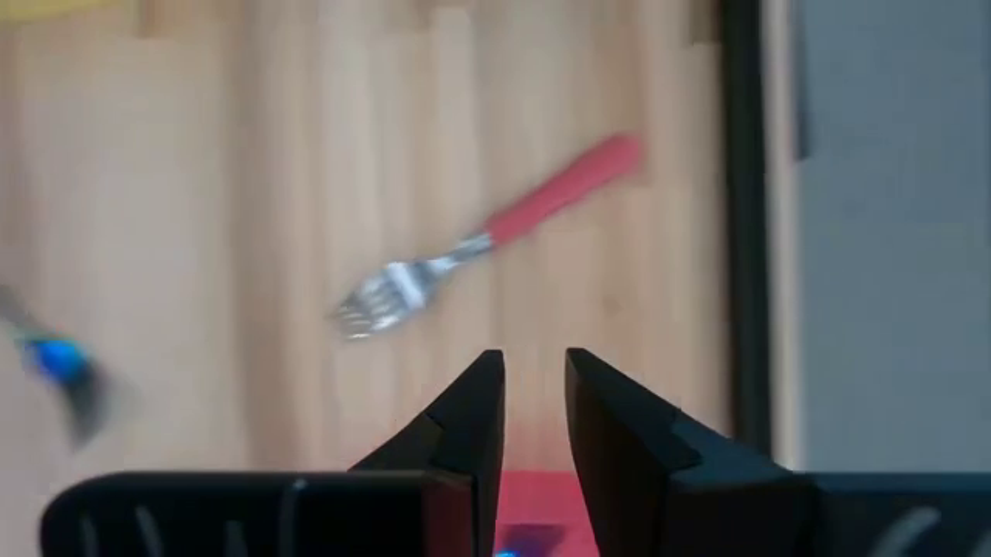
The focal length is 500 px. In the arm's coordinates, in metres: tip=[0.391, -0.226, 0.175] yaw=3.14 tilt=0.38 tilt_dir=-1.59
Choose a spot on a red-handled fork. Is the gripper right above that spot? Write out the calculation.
Red-handled fork: pixel (394, 293)
Going straight down, the gripper lands at: (509, 321)
Gap right in the image ≈ -0.061 m
Gap up in the image ≈ 0.016 m
Image right, in the arm's axes = (cos(yaw), sin(yaw)) = (cos(3.14), sin(3.14)) = (-1.000, 0.002)
Image up, in the arm's axes = (-sin(yaw), cos(yaw)) = (-0.002, -1.000)
Move = gap right × image right + gap up × image up = -0.061 × (-1.000, 0.002) + 0.016 × (-0.002, -1.000) = (0.061, -0.016) m
New position = tip + move = (0.391, -0.226) + (0.061, -0.016) = (0.452, -0.242) m
Distance to move = √(0.061² + (-0.016)²) = 0.063 m
Lined up (within 0.02 m)? 0.063 ≥ 0.02, so no
